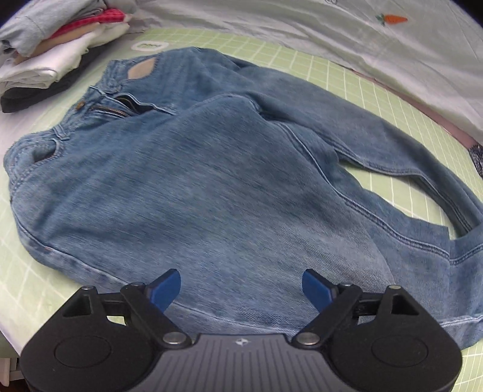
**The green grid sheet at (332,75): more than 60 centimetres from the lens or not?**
no

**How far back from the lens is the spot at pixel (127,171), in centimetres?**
The camera is 16.5 centimetres from the spot at pixel (127,171).

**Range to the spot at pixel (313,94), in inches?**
It's about 10.6 inches away.

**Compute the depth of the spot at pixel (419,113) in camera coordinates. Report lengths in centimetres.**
About 38.4 centimetres from the camera.

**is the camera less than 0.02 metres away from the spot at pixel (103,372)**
no

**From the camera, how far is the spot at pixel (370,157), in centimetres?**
26.0 centimetres.

